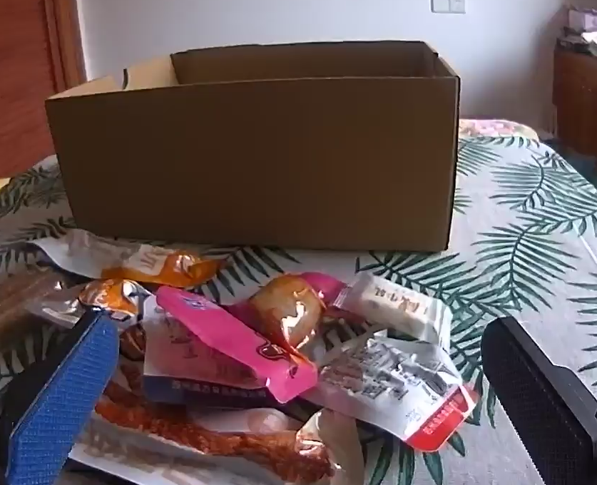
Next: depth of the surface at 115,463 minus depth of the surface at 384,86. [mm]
Around -87 mm
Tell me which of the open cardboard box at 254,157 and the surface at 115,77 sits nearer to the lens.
The open cardboard box at 254,157
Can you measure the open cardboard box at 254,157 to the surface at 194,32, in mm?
Around 2042 mm
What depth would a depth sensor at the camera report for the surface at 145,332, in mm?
Around 208 mm
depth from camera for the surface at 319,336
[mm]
Around 237 mm
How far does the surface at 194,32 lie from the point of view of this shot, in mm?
Around 1991 mm
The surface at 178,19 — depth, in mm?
Around 1960 mm
